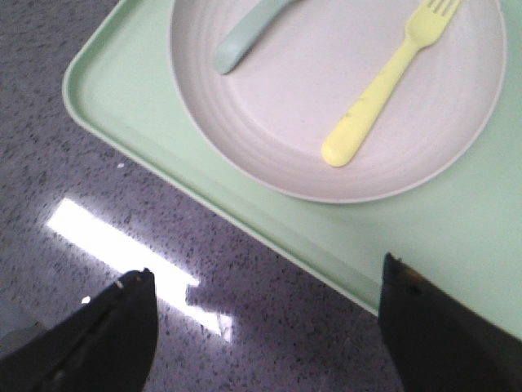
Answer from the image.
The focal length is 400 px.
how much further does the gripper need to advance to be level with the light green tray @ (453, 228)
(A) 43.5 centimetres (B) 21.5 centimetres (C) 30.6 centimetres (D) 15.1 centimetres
D
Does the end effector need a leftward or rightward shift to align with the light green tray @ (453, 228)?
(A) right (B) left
A
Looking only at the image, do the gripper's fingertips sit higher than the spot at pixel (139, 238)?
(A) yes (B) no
B
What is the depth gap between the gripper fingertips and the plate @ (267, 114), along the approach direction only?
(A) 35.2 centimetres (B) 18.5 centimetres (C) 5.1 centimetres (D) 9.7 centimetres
B
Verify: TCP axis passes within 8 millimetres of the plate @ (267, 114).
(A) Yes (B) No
B
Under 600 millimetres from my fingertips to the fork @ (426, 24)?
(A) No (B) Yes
B
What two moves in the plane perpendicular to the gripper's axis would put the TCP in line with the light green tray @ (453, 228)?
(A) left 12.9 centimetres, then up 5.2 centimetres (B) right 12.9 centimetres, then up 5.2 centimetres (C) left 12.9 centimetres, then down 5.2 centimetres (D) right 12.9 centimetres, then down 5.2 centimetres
D
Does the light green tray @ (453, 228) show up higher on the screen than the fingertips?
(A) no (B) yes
B
